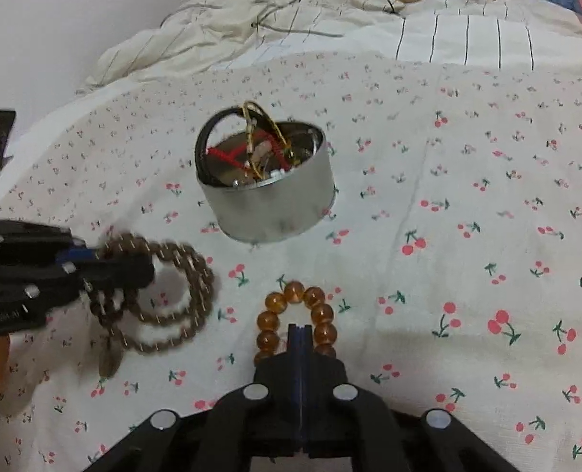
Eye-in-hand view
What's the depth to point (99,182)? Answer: The depth is 34.0 centimetres.
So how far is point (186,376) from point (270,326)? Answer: That's roughly 5.6 centimetres.
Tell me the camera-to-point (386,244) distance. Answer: About 15.5 centimetres.
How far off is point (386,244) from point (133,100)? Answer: I get 56.5 centimetres.
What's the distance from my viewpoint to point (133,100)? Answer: Depth: 48.3 centimetres.
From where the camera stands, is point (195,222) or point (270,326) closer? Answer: Point (270,326) is the nearer one.
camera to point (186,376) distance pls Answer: Its depth is about 14.2 centimetres.
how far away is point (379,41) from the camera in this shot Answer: Around 38.7 centimetres.
